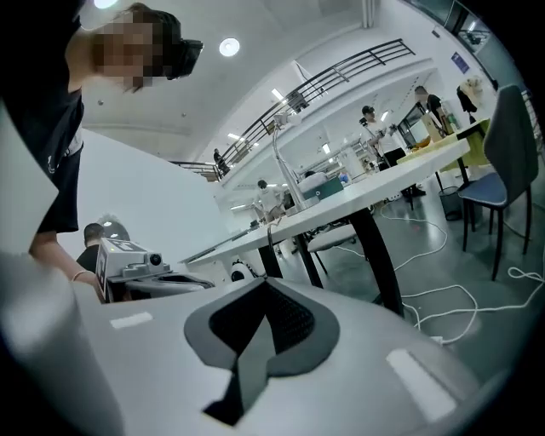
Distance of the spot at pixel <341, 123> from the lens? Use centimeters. 298.3 cm.
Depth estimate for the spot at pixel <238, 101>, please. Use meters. 3.531 m.
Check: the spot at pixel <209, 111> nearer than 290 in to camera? Yep.
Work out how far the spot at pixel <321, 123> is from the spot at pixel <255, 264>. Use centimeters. 346.8 cm.
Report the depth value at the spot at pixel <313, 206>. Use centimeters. 43.3 cm.
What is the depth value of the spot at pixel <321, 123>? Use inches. 106.0 in.
